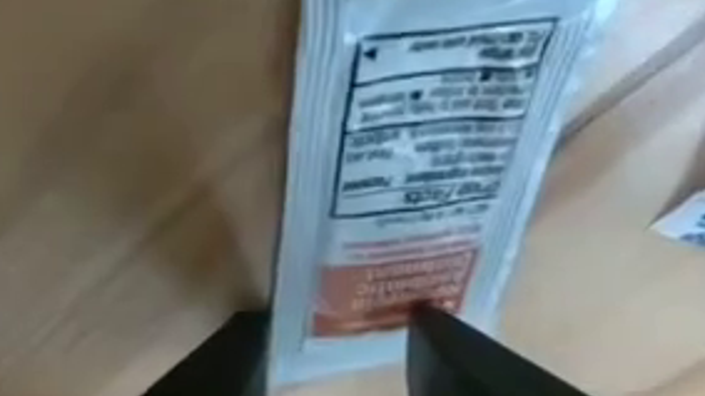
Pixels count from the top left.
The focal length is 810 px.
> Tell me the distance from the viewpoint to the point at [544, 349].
11.3 centimeters
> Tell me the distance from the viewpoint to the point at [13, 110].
6.2 centimeters
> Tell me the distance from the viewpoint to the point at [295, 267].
8.5 centimeters
